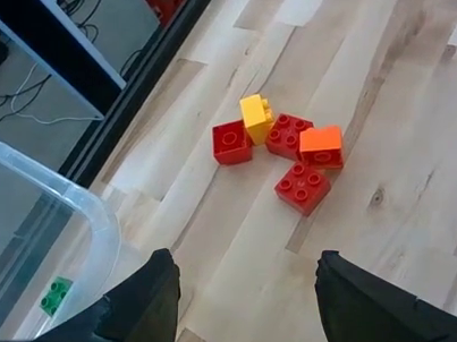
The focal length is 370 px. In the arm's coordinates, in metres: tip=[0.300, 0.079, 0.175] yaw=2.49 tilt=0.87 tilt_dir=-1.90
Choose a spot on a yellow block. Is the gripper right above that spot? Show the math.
Yellow block: pixel (259, 119)
Going straight down, the gripper lands at: (320, 335)
Error right in the picture: about -0.026 m
Error up in the picture: about 0.175 m
Picture right, in the arm's axes = (cos(yaw), sin(yaw)) = (cos(2.49), sin(2.49)) = (-0.795, 0.606)
Picture up, in the arm's axes = (-sin(yaw), cos(yaw)) = (-0.606, -0.795)
Move = error right * picture right + error up * picture up = -0.026 * (-0.795, 0.606) + 0.175 * (-0.606, -0.795) = (-0.085, -0.155) m
New position = tip + move = (0.300, 0.079) + (-0.085, -0.155) = (0.215, -0.076) m
Distance to move = sqrt((-0.085)^2 + (-0.155)^2) = 0.177 m
Lined up (within 0.02 m)? 0.177 >= 0.02, so no
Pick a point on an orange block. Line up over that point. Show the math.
Orange block: pixel (321, 140)
Going straight down, the gripper lands at: (320, 335)
Error right in the picture: about 0.022 m
Error up in the picture: about 0.141 m
Picture right, in the arm's axes = (cos(yaw), sin(yaw)) = (cos(2.49), sin(2.49)) = (-0.795, 0.606)
Picture up, in the arm's axes = (-sin(yaw), cos(yaw)) = (-0.606, -0.795)
Move = error right * picture right + error up * picture up = 0.022 * (-0.795, 0.606) + 0.141 * (-0.606, -0.795) = (-0.103, -0.099) m
New position = tip + move = (0.300, 0.079) + (-0.103, -0.099) = (0.197, -0.020) m
Distance to move = sqrt((-0.103)^2 + (-0.099)^2) = 0.143 m
Lined up to begin with (within 0.02 m)? 0.143 >= 0.02, so no
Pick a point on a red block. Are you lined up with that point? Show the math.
Red block: pixel (304, 186)
Going straight down, the gripper lands at: (320, 335)
Error right in the picture: about 0.003 m
Error up in the picture: about 0.110 m
Picture right, in the arm's axes = (cos(yaw), sin(yaw)) = (cos(2.49), sin(2.49)) = (-0.795, 0.606)
Picture up, in the arm's axes = (-sin(yaw), cos(yaw)) = (-0.606, -0.795)
Move = error right * picture right + error up * picture up = 0.003 * (-0.795, 0.606) + 0.110 * (-0.606, -0.795) = (-0.069, -0.086) m
New position = tip + move = (0.300, 0.079) + (-0.069, -0.086) = (0.231, -0.007) m
Distance to move = sqrt((-0.069)^2 + (-0.086)^2) = 0.110 m
Lined up (within 0.02 m)? 0.110 >= 0.02, so no
